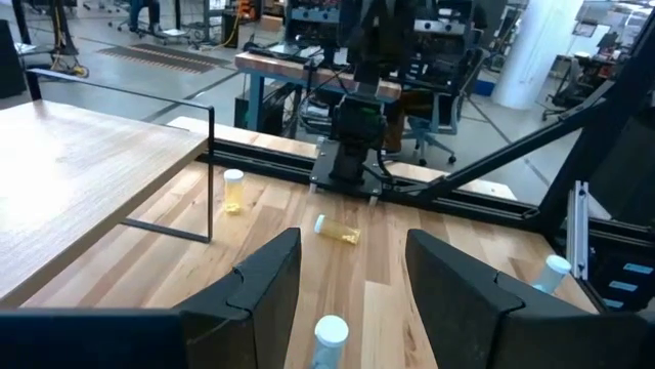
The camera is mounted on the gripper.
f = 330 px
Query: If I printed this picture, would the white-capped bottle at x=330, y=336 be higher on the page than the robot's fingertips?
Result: No.
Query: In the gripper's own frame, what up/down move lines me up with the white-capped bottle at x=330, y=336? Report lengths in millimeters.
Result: It's 148 millimeters down in the gripper's frame.
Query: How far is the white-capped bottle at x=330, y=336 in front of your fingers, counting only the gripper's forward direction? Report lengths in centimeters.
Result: About 11.2 centimeters, forward only.
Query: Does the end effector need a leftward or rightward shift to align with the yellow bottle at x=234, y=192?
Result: Left, I think.
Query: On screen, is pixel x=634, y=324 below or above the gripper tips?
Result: In the image, pixel x=634, y=324 is below the gripper tips.
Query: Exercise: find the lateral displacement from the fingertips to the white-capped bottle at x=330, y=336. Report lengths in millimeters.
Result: 10 millimeters to the left, approximately.
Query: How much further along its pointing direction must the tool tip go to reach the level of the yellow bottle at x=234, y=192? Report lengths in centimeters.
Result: I'd say 34.5 centimeters.
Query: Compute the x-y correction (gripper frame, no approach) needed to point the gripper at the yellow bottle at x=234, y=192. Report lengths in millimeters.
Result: Go 146 millimeters to the left and 113 millimeters down.
